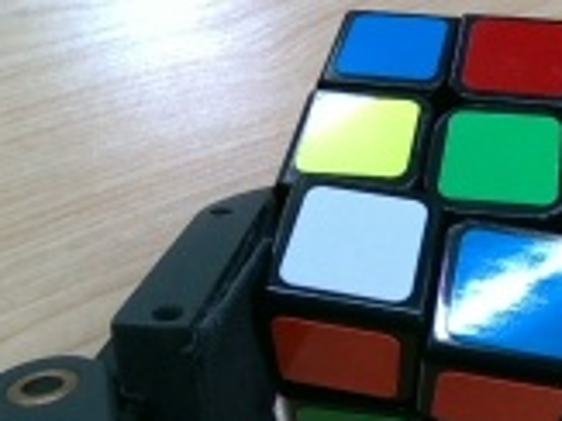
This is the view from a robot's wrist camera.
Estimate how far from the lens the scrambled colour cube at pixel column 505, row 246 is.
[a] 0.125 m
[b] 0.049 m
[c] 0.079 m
c
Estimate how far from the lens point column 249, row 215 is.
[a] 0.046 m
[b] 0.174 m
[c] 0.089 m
c
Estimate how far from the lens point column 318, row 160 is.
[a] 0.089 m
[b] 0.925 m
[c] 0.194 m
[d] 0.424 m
a
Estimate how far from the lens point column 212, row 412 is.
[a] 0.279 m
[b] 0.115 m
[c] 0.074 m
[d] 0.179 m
c
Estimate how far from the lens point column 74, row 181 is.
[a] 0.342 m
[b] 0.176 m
b
